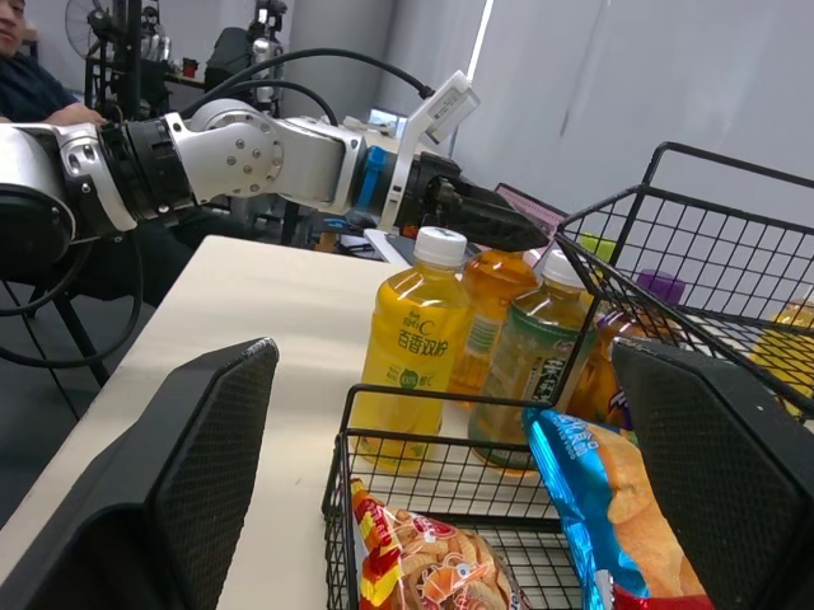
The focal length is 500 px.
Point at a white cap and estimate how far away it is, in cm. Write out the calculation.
Position in the image: (439, 247)
Edge pixels: (416, 241), (464, 251)
Size in the image = sqrt((464 - 416)^2 + (251 - 241)^2) = 49 px
Real size: about 3.0 cm
Depth = focal length * real size / size in the image = 500 * 3.0 / 49 = 30.6 cm
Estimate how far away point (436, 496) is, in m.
0.321
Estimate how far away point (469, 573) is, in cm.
19.9
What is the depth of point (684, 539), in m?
0.079
